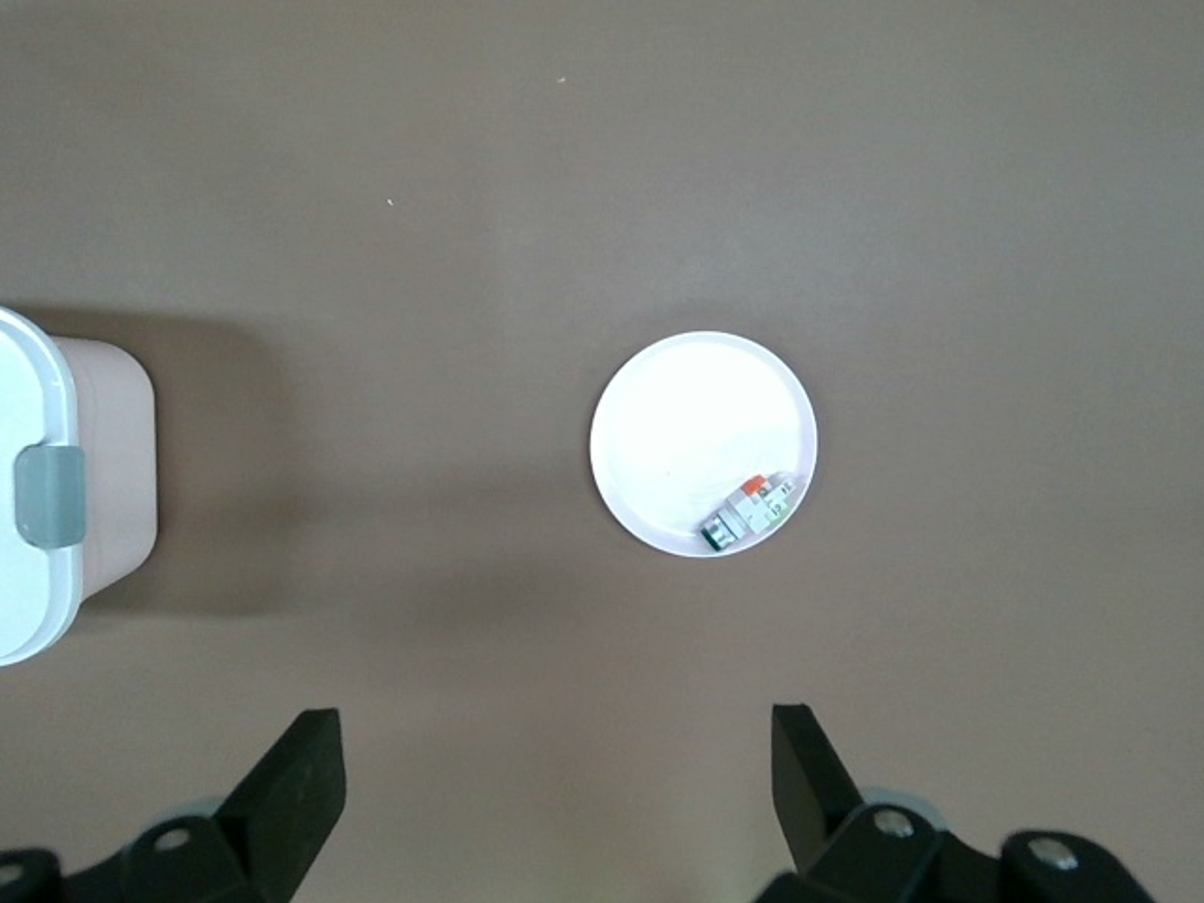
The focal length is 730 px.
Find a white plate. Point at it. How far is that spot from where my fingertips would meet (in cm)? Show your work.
Where the fingertips would meet: pixel (558, 719), depth ~ 16.4 cm
White plate: pixel (649, 424), depth ~ 60.1 cm
Forward = object depth - fingertip depth = 60.1 - 16.4 = 43.7 cm
Right of the fingertips ~ 4.7 cm
Down from the fingertips ~ -8.5 cm
Straight-line distance = sqrt(forward**2 + right**2 + down**2) = sqrt(43.7**2 + 4.7**2 + (-8.5)**2) = 44.8 cm
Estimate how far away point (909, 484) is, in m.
0.612
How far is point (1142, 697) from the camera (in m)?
0.636
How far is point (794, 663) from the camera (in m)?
0.633
